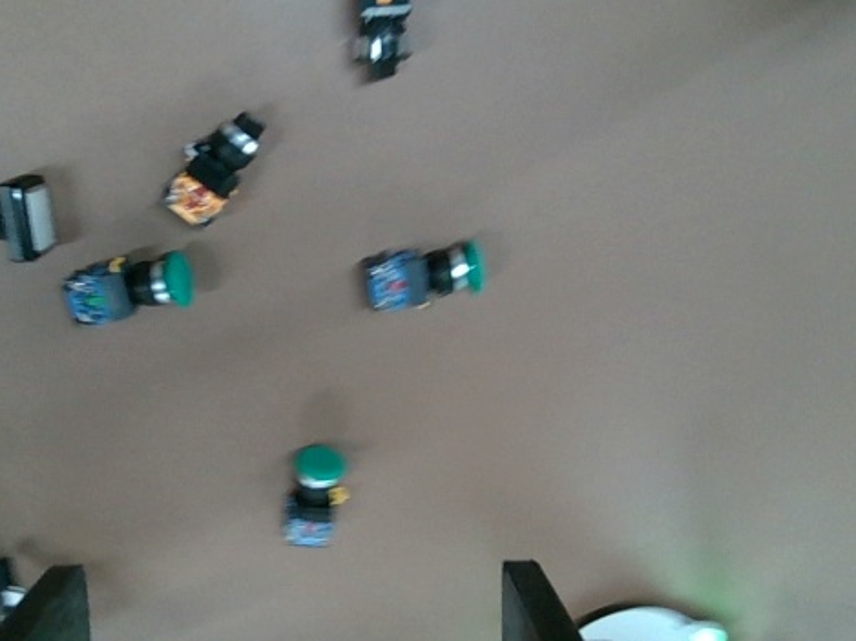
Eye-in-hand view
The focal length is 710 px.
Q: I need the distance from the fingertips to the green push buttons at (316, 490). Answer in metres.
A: 0.382 m
